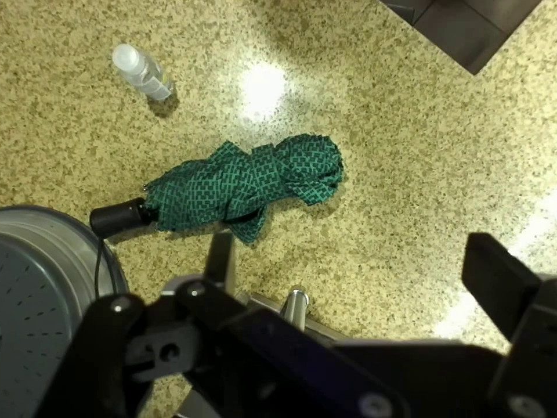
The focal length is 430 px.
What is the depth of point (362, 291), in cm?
47.2
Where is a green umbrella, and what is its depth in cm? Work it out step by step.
Pixel: (220, 189)
Endpoints: (161, 230), (334, 144)
Apparent size = √((334 − 161)² + (230 − 144)²) = 193 px
True size ≈ 20.3 cm
Depth = focal length × true size ÷ apparent size = 430 × 20.3 ÷ 193 = 45.2 cm
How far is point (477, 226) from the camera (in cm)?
46.1
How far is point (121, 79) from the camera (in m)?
0.496
